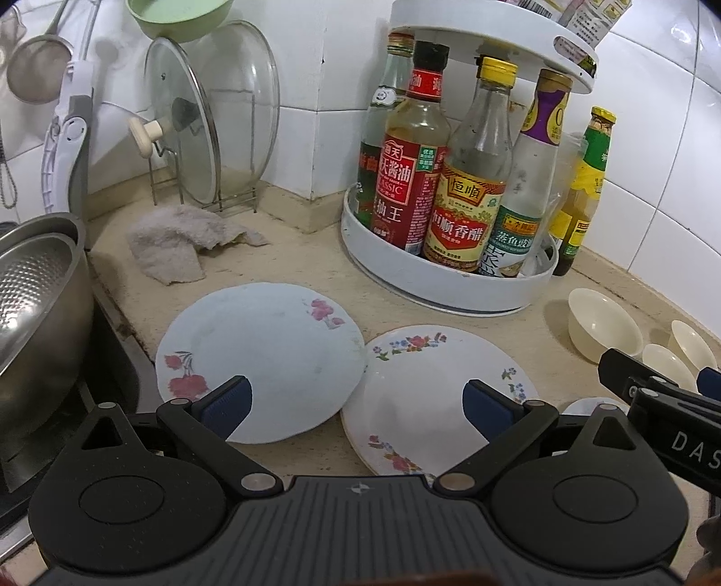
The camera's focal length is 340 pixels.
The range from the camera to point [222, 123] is 38.4 centimetres.
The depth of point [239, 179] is 44.4 centimetres.
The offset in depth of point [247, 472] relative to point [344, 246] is -38.1 centimetres.
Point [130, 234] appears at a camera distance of 34.1 centimetres.
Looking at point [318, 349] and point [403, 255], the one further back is point [403, 255].
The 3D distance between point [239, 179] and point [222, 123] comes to 8.9 centimetres.
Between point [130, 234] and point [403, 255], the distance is 33.2 centimetres.
